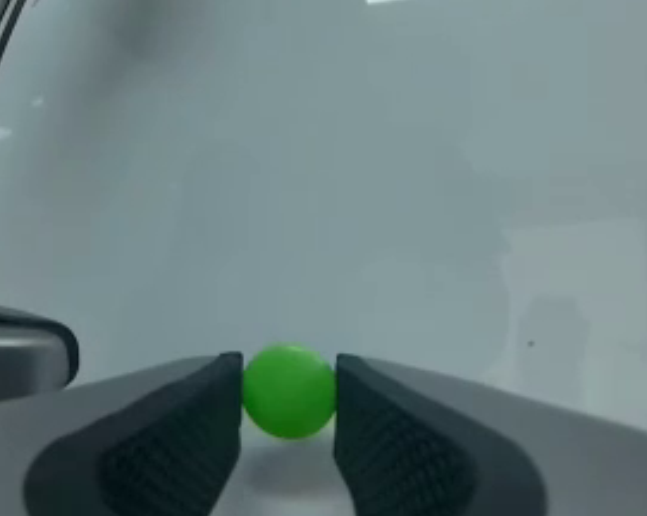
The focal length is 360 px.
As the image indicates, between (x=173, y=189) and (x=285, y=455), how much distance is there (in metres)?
0.136

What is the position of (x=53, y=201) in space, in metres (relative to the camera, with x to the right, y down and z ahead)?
(-0.182, -0.031, 0.203)

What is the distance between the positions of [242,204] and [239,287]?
0.039 metres

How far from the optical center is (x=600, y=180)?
5.00 inches

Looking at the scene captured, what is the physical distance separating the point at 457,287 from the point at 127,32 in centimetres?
26.4

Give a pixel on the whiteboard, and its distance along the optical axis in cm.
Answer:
[595,120], 12.8 cm

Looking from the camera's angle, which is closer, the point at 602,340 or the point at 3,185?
the point at 602,340

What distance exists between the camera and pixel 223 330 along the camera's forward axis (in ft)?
0.533

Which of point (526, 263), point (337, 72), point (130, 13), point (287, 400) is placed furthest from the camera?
point (130, 13)

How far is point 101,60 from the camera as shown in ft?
0.675

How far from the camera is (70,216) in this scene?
196mm

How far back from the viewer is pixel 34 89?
0.228 metres

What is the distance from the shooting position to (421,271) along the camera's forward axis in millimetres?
144

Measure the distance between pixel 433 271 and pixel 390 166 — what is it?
0.047 metres

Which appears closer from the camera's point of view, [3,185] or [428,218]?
[428,218]

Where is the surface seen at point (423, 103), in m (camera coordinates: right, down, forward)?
(0.046, -0.066, 0.147)

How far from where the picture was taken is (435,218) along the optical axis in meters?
0.143

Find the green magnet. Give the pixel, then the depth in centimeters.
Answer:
(290, 390), 10.7 centimeters

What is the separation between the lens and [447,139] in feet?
0.471
